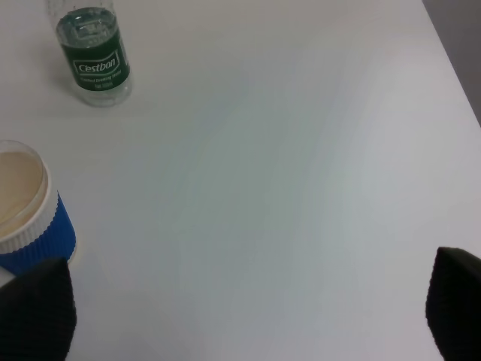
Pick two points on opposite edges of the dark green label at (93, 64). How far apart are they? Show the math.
Real size: about 5.0 cm
Edges: (72, 71), (125, 55)
Size in pixels = sqrt((125 - 72)^2 + (71 - 55)^2) = 55 px
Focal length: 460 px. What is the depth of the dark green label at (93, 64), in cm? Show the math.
Distance = focal length * real size / size in pixels = 460 * 5.0 / 55 = 41.8 cm
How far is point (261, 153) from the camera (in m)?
0.429
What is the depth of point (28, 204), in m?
0.287
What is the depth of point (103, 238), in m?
0.362
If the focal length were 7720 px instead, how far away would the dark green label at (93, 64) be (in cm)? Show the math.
Distance = focal length * real size / size in pixels = 7720 * 5.0 / 55 = 701.8 cm
